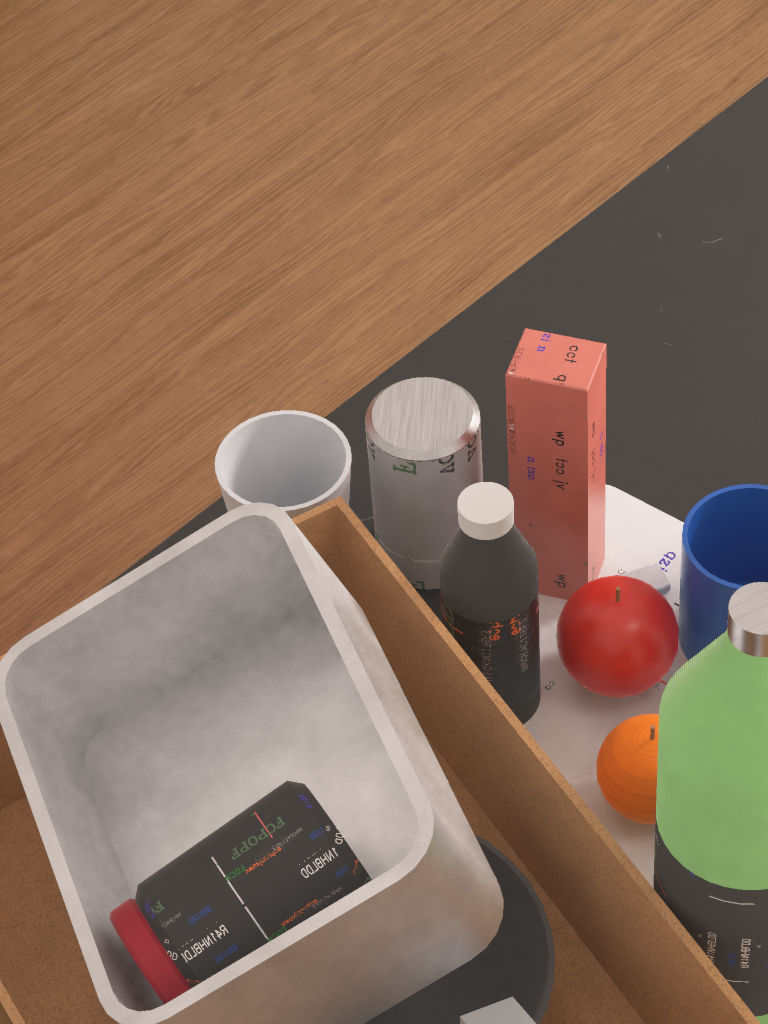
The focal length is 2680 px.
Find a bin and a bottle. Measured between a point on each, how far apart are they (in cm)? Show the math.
Bin: at (214, 732), depth ≈ 142.9 cm
Bottle: at (494, 595), depth ≈ 144.0 cm
Difference across the image ≈ 16.6 cm
Depth difference = 144.0 − 142.9 = 1.1 cm
Distance = √(difference across the image² + depth difference²) = √(16.6² + 1.1²) = 16.6 cm
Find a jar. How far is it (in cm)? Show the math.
Position in the image: (237, 890)
Opposite edges: (134, 960), (335, 826)
Size in the image = √((335 − 134)² + (960 − 826)²) = 242 px
True size ≈ 11.4 cm
Depth = focal length × true size ÷ size in the image = 2680 × 11.4 ÷ 242 = 126.2 cm
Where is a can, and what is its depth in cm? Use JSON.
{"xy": [421, 470], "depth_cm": 151.8}
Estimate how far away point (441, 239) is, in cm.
309.8
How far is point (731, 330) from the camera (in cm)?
173.3
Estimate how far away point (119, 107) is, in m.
3.29
